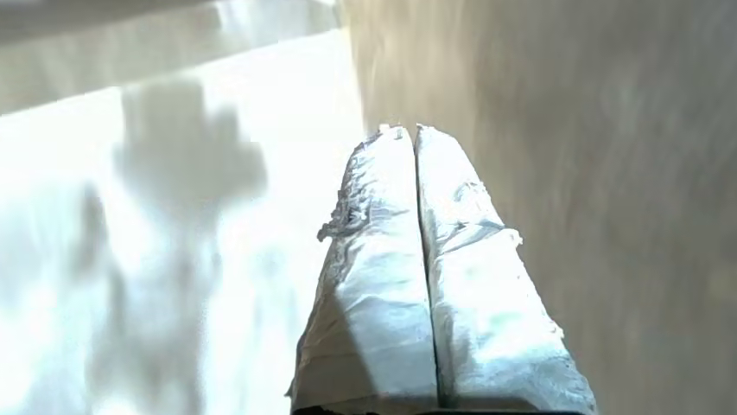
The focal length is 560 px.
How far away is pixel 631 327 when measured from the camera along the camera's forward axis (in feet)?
1.126

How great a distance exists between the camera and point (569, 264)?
0.371m

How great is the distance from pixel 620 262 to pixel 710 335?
0.196 ft

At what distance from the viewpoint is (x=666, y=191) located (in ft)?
0.956

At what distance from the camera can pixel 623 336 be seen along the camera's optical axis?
1.153 feet

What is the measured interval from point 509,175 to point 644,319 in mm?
126

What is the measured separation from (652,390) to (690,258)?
0.101 metres

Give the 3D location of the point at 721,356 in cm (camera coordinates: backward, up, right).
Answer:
(-29.5, -7.9, 18.7)

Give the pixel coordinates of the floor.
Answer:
(68, 298)

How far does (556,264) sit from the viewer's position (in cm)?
38.3

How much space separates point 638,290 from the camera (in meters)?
0.330

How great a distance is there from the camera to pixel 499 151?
1.286 feet

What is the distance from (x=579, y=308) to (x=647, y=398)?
0.066 m

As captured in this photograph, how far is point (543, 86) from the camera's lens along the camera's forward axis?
1.106ft

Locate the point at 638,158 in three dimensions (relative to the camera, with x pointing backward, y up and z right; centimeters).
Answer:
(-29.9, 2.7, 14.7)
